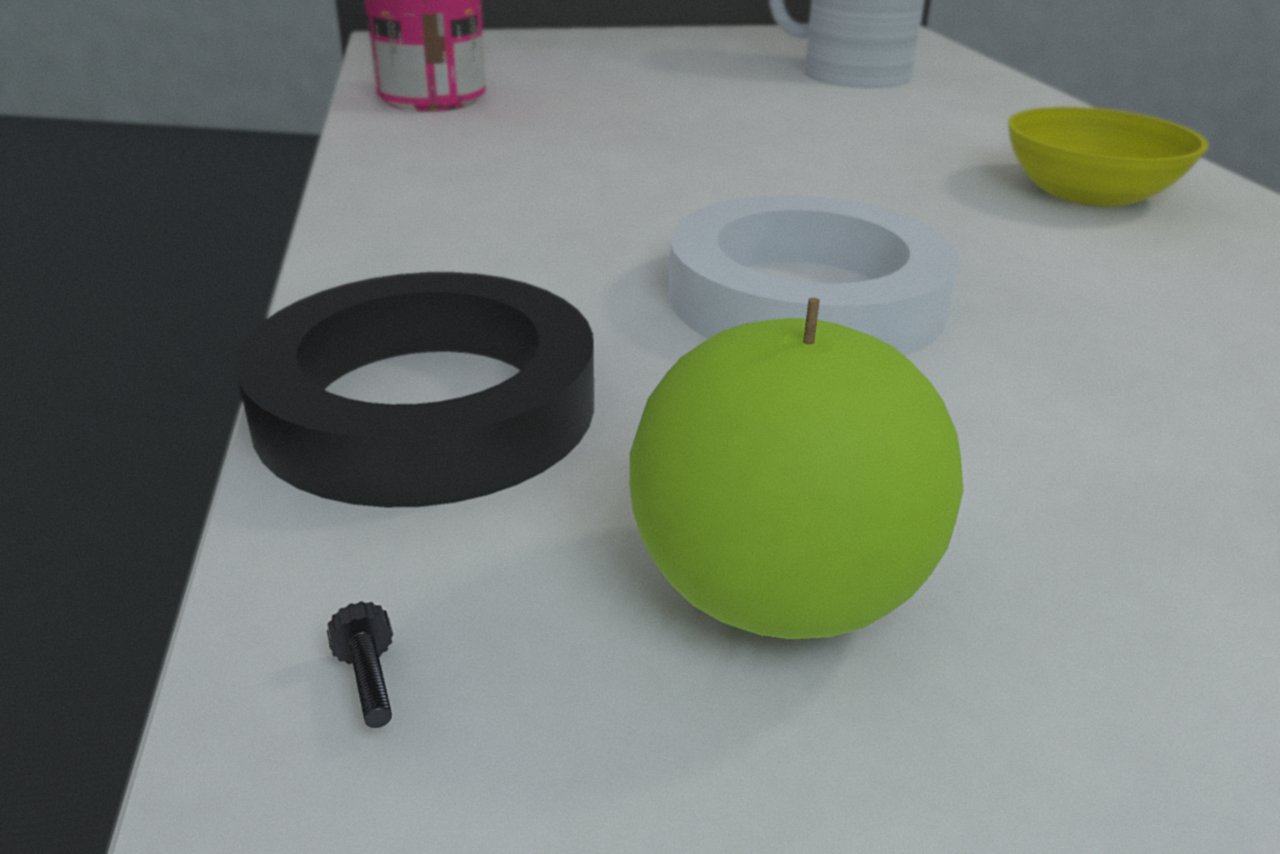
distance camera the spot at [964, 717]
Report lengths in inches. Roughly is fine. Tell me briefly.
Depth: 9 inches.
Is the camera closer to the bolt at pixel [363, 647] than to the bowl at pixel [1107, 139]?
yes
Give an estimate of the distance between the bowl at pixel [1107, 139] and the bolt at pixel [363, 647]. Report lengths in inches. Roughly is fine. Tell me briefly.
20 inches or so.
Could you estimate how far the spot at [160, 206] is from the camera in inches? Roughly is fine. Answer in a sentence.
It's roughly 105 inches from the lens.
I'd like to know which is nearer the camera: the spot at [1195, 332] or the spot at [1163, 752]. Answer in a sentence.
That's the spot at [1163, 752].
What's the depth to the spot at [780, 71] in inches? Roughly is fine. Answer in a sentence.
I'd estimate 29 inches.
